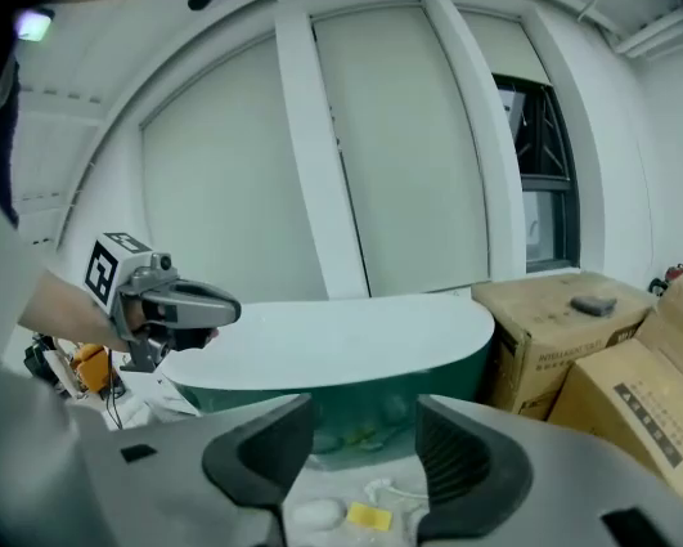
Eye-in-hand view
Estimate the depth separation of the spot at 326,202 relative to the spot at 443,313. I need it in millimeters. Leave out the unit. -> 284
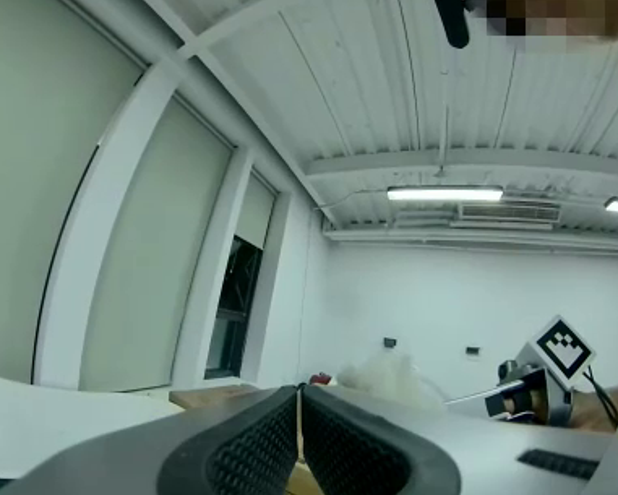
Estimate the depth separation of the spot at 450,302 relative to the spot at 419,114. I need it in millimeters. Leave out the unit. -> 1179
